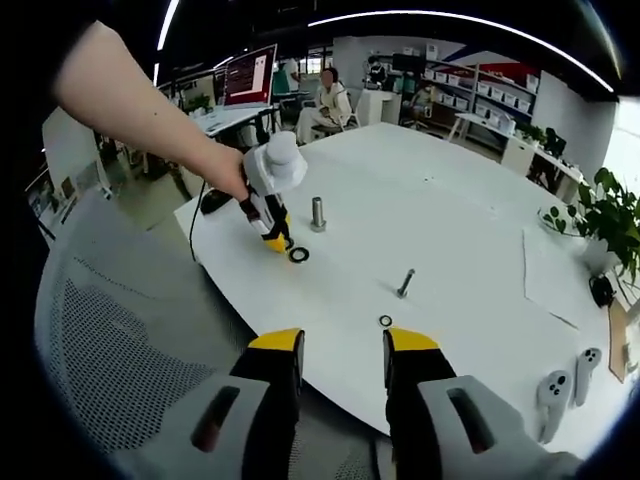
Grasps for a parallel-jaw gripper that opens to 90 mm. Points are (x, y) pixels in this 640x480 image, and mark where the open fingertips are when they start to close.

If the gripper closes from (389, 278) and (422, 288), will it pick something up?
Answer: Yes

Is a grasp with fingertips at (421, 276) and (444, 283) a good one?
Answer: No

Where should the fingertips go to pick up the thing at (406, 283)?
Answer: [[388, 276], [423, 290]]

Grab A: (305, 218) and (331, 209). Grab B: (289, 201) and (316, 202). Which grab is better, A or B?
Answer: A

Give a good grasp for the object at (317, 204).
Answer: [[303, 212], [332, 214]]

